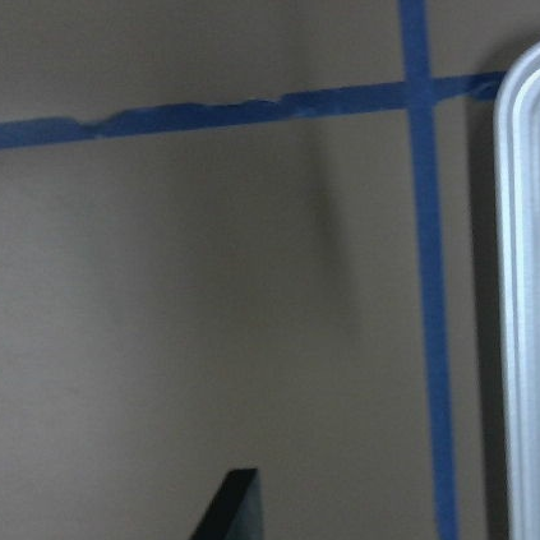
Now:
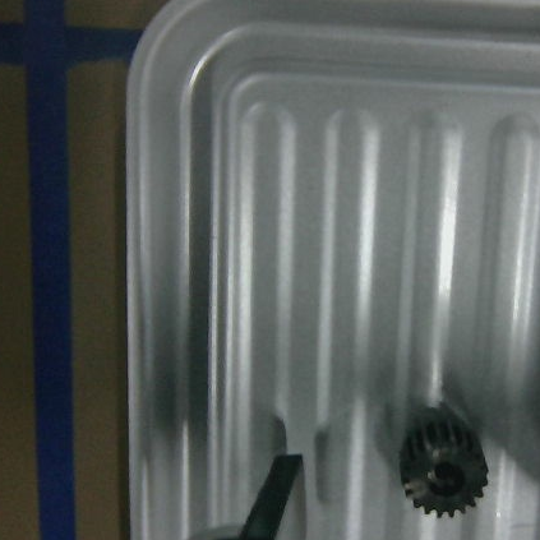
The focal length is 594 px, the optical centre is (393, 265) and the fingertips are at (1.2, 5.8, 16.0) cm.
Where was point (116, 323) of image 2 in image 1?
[473, 269]
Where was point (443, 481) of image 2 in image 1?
out of view
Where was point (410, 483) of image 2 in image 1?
out of view
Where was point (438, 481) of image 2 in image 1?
out of view
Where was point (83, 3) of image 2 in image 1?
[441, 62]
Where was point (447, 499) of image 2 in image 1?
out of view
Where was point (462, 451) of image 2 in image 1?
out of view
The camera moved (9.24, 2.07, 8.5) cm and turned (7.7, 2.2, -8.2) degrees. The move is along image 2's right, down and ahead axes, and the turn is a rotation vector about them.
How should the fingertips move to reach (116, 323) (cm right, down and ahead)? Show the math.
Same point in image 1: (473, 269)
Lens distortion: small
Corrected for the turn = (473, 269) rotated by (-7.7, -2.2, 8.2) degrees = (444, 359)
Parallax in x = 444 - 116 = 328 px
Pixels from centre = 444 - 393 = 51 px
Depth = (focal length * move right - pixels from centre * move ahead) / parallax = (594 * 9.24 - 51 * 8.5) / 328 = (5488.56 - 433.5) / 328 = 5055.06 / 328 = 15.4 cm
Right of the camera = (x - centre x) * depth / focal length = (116 - 393) * 15.4 / 594 = -7.2 cm
Down from the camera = (y - centre y) * depth / focal length = (323 - 265) * 15.4 / 594 = 1.5 cm
From the fingertips = (right, down, depth) - fingertips = (-7.2, 1.5, 15.4) - (1.2, 5.8, 16.0) = (-8.4, -4.3, -0.6) cm
Would the fingertips close on that exact spot? no
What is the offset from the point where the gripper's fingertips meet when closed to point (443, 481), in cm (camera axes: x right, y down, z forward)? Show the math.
Same point in image 1: out of view, so can't triangulate
Depth by eye ~ 14.9 cm
Right of the camera = (x - centre x) * depth / focal length = (443 - 393) * 14.9 / 594 = 1.3 cm
Down from the camera = (y - centre y) * depth / focal length = (481 - 265) * 14.9 / 594 = 5.4 cm
From the fingertips = (right, down, depth) - fingertips = (1.3, 5.4, 14.9) - (1.2, 5.8, 16.0) = (0.1, -0.4, -1.1) cm
Would the fingertips close on that exact spot? yes
